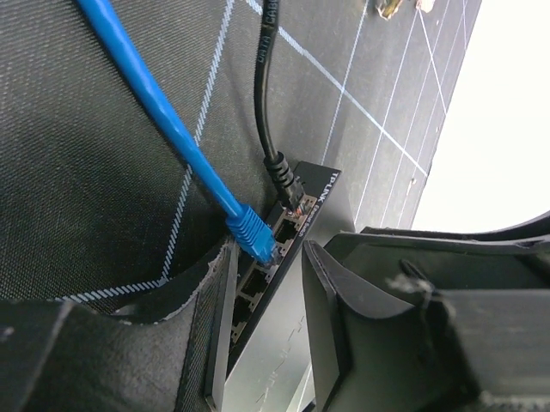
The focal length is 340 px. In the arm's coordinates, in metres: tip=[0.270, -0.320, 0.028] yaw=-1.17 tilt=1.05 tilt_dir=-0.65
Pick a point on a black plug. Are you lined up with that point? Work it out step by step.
Black plug: at (289, 188)
Going straight down, the gripper lands at: (266, 248)
Error right in the image ≈ 0.018 m
Error up in the image ≈ 0.023 m
Image right, in the arm's axes = (cos(yaw), sin(yaw)) = (cos(-1.17), sin(-1.17)) = (0.390, -0.921)
Image up, in the arm's axes = (-sin(yaw), cos(yaw)) = (0.921, 0.390)
Move = error right × image right + error up × image up = 0.018 × (0.390, -0.921) + 0.023 × (0.921, 0.390) = (0.028, -0.008) m
Goal = tip + move = (0.270, -0.320) + (0.028, -0.008) = (0.298, -0.328) m
Distance to move = √(0.028² + (-0.008)²) = 0.029 m
Lined up (within 0.02 m)? 0.029 ≥ 0.02, so no
